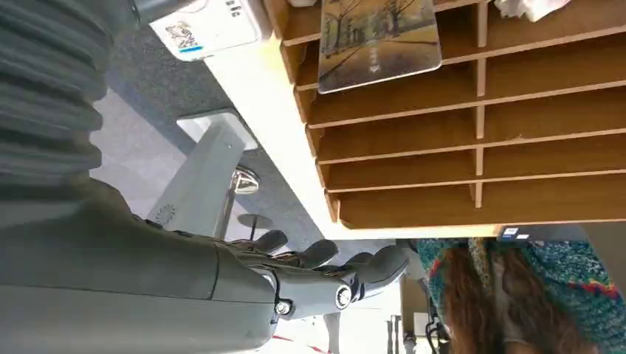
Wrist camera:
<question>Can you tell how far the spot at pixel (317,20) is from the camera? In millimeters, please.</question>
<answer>171 millimeters</answer>
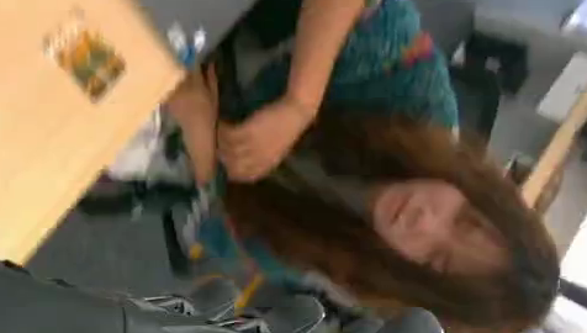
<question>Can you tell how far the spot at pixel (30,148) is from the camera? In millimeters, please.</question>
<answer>504 millimeters</answer>
